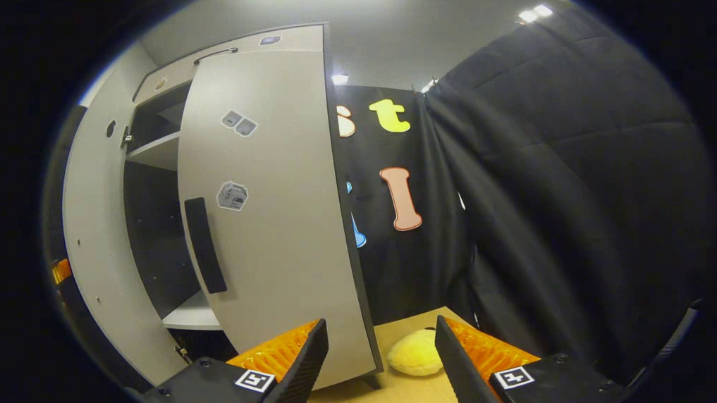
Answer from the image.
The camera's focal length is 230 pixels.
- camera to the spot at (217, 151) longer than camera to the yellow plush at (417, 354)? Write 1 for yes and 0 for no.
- 0
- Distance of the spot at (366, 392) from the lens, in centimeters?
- 39.0cm
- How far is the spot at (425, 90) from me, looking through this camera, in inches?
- 48.5in
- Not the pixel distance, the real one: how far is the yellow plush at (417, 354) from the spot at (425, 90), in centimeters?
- 152.1cm
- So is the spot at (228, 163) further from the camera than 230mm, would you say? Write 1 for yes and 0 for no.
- 1
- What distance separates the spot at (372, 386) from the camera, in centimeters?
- 41.0cm
